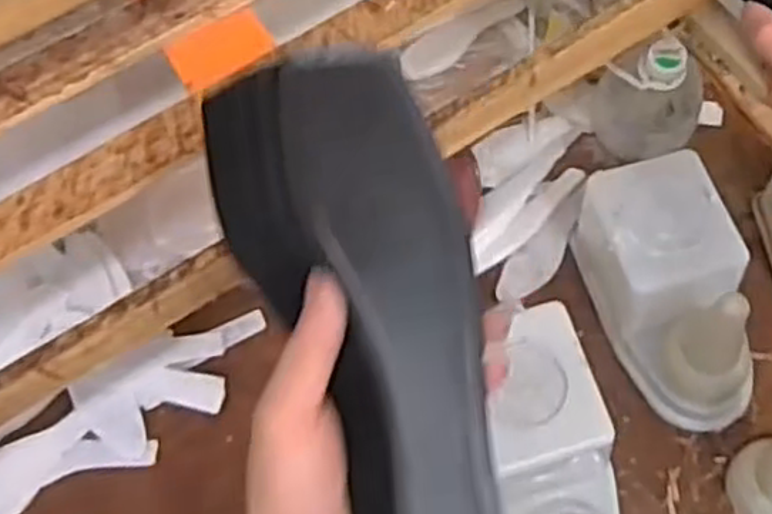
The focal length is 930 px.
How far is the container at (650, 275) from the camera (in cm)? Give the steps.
Endpoints: (620, 165), (727, 428)
Actual size ≈ 23.2 cm
Size in pixels = √((727 - 620)² + (428 - 165)²) = 284 px
Depth = focal length × actual size / size in pixels = 930 × 23.2 / 284 = 76.0 cm
